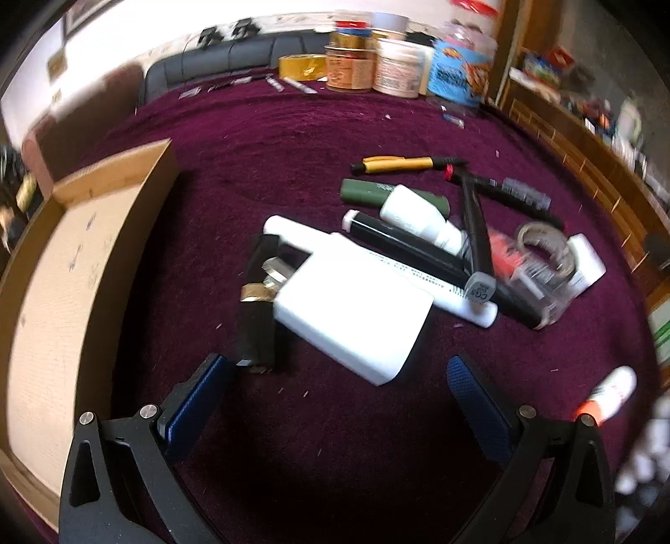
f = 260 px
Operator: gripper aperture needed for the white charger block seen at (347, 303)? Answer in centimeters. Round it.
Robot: That'd be about 5 centimeters.
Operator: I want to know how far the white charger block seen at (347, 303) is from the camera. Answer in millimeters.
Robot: Roughly 100 millimeters from the viewpoint.
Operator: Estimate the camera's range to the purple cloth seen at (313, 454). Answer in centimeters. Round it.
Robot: 9 centimeters, roughly.
